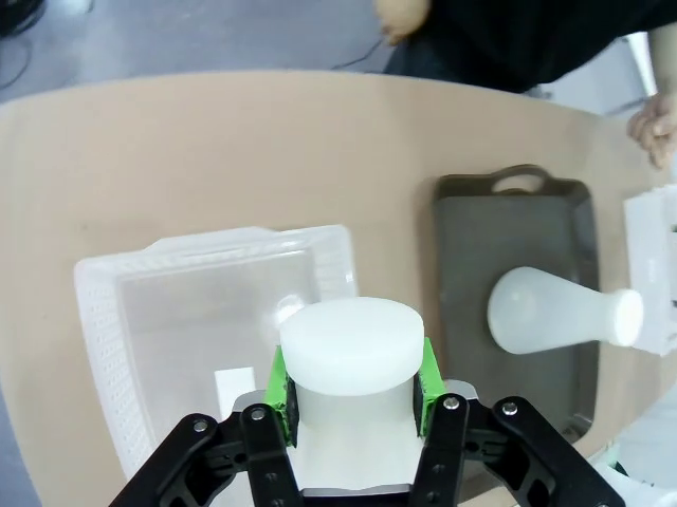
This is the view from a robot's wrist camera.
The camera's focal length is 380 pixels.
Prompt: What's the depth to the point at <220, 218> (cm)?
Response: Approximately 33.3 centimeters.

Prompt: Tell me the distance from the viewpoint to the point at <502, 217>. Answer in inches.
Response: Approximately 17.0 inches.

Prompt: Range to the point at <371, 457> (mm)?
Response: Approximately 124 millimeters.

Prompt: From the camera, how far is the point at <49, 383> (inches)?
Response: Approximately 10.7 inches.

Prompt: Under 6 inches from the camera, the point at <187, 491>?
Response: Yes.

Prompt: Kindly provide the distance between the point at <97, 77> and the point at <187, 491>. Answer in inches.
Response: Approximately 56.4 inches.

